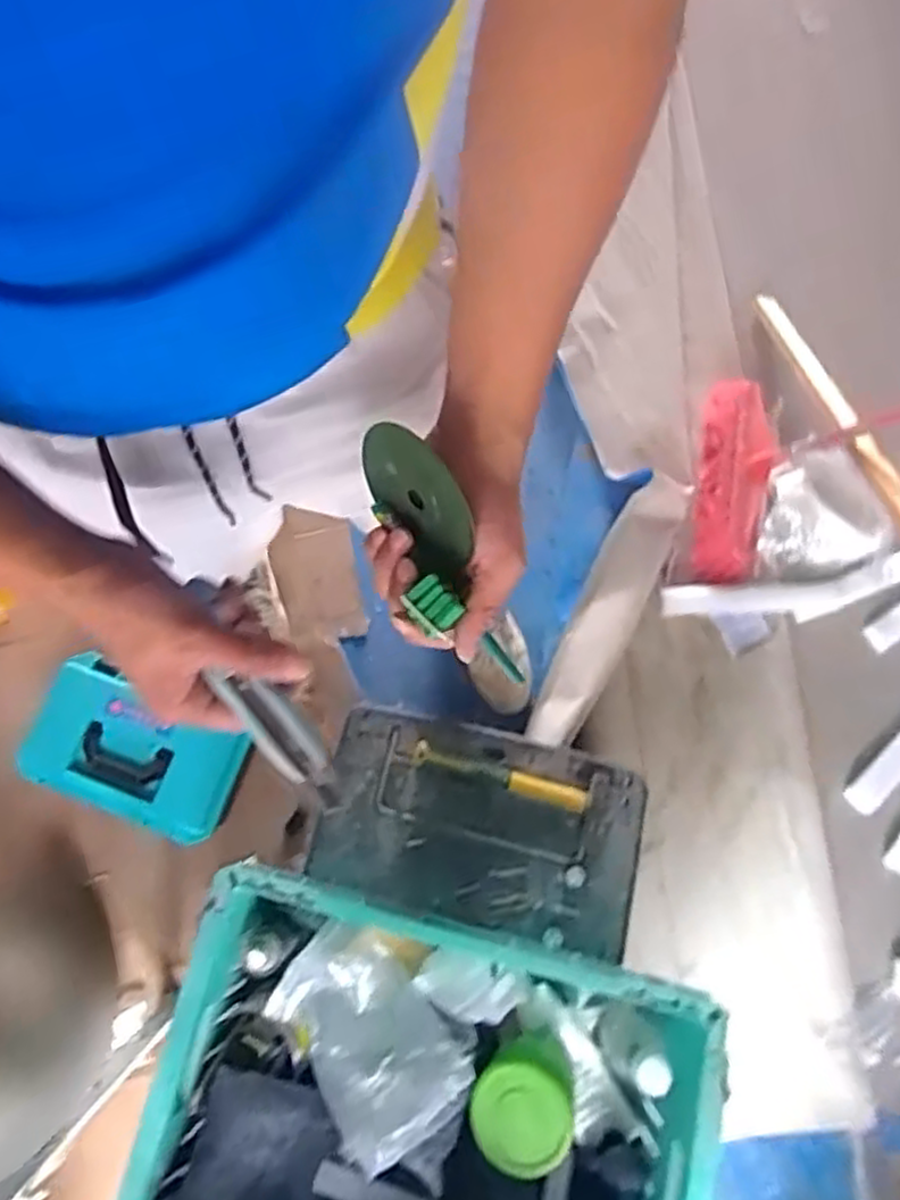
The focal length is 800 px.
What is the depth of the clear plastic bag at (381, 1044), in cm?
92.9
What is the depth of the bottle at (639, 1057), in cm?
93.5
